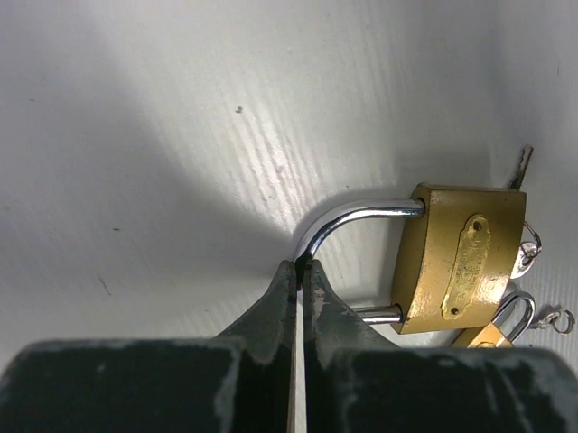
depth to the spot at column 306, row 180: 142 mm
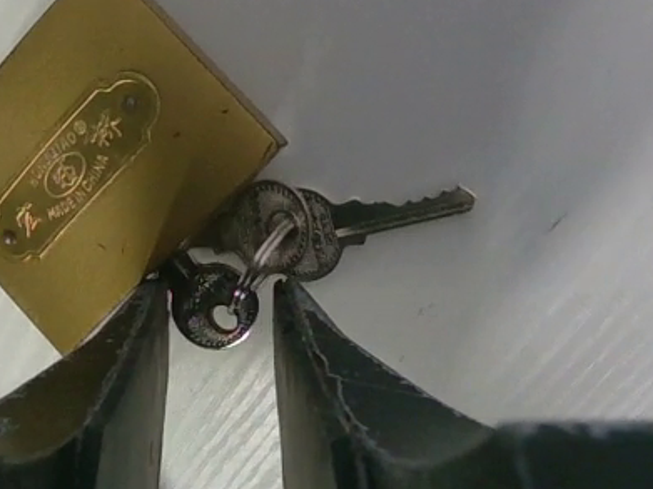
depth to the spot at column 587, row 157: 145 mm
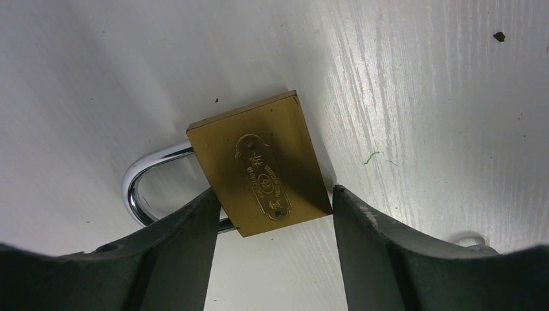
depth to the spot at column 98, row 280: 48 mm
